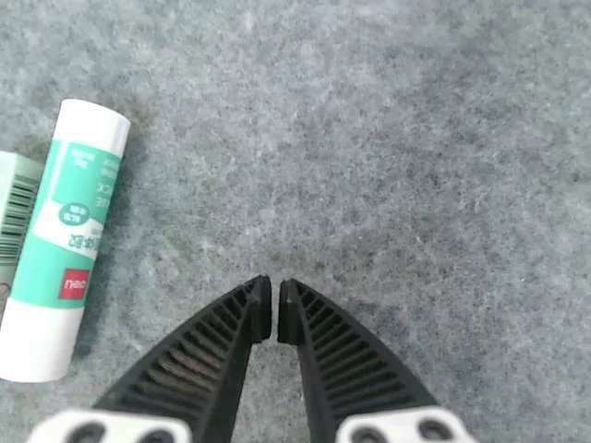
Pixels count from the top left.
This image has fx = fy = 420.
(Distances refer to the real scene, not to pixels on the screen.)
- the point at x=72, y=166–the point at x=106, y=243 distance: 0.028 metres
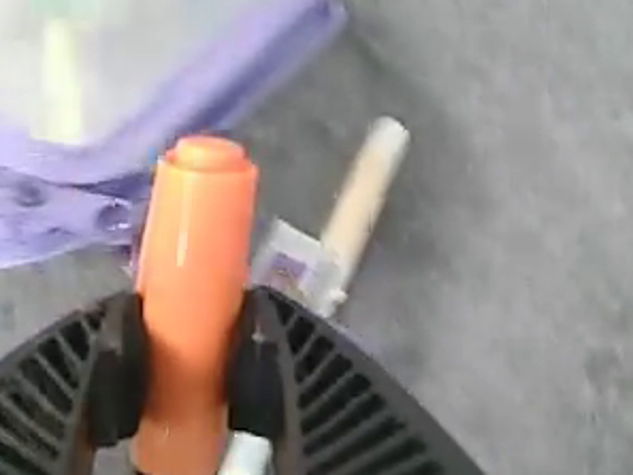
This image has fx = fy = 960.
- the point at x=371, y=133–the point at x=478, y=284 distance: 0.067 metres
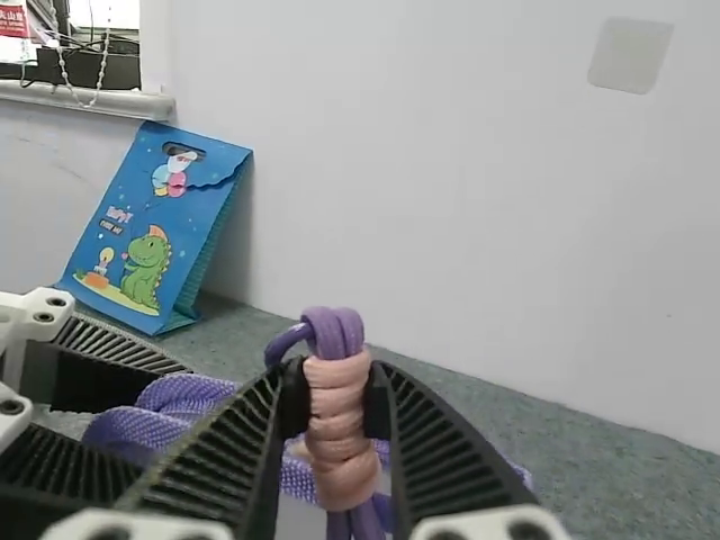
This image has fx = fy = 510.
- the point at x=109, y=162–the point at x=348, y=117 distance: 0.437 metres
